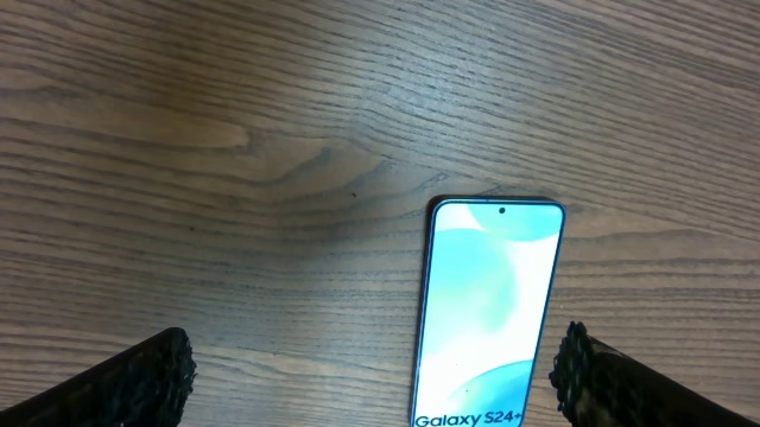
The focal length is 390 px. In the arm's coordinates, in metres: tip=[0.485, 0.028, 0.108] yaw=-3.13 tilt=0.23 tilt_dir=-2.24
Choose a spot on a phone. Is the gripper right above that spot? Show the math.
Phone: pixel (494, 235)
Where the gripper would land: (347, 220)
Error right in the image ≈ 0.078 m
Error up in the image ≈ -0.008 m
Image right, in the arm's axes = (cos(yaw), sin(yaw)) = (cos(-3.13), sin(-3.13)) = (-1.000, -0.012)
Image up, in the arm's axes = (-sin(yaw), cos(yaw)) = (0.012, -1.000)
Move = error right × image right + error up × image up = 0.078 × (-1.000, -0.012) + (-0.008) × (0.012, -1.000) = (-0.078, 0.007) m
Target = tip + move = (0.485, 0.028) + (-0.078, 0.007) = (0.407, 0.035) m
Distance to move = √((-0.078)² + 0.007²) = 0.078 m
Lined up (within 0.02 m)? 0.078 ≥ 0.02, so no
